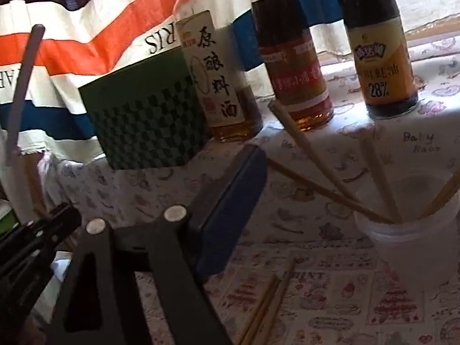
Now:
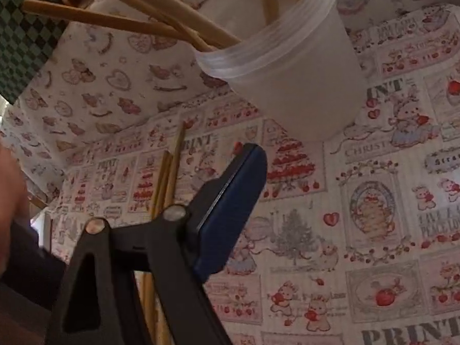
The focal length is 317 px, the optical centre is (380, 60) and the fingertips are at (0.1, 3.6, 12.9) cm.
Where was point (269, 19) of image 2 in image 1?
[423, 212]
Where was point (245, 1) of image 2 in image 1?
[386, 190]
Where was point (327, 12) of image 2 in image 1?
[455, 215]
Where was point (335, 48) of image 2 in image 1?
[451, 233]
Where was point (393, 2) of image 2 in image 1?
out of view
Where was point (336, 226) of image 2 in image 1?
[428, 343]
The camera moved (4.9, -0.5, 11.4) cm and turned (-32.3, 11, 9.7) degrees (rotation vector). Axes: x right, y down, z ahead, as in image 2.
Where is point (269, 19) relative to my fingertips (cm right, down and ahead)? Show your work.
In image 1: (423, 212)
Lens distortion: too large to triangulate
Depth ≈ 14.2 cm
Right of the camera ≈ -5.2 cm
Down from the camera ≈ -1.9 cm
Offset = (right, down, depth) − fingertips = (-5.2, -1.9, 14.2) − (0.1, 3.6, 12.9) = (-5.3, -5.5, 1.3) cm
Would the fingertips close on that exact spot? no
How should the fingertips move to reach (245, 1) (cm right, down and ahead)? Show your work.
In image 1: (386, 190)
Lens distortion: too large to triangulate
Depth ≈ 20.9 cm
Right of the camera ≈ -9.6 cm
Down from the camera ≈ -4.2 cm
Offset = (right, down, depth) − fingertips = (-9.6, -4.2, 20.9) − (0.1, 3.6, 12.9) = (-9.7, -7.8, 8.0) cm
Would the fingertips close on that exact spot? no
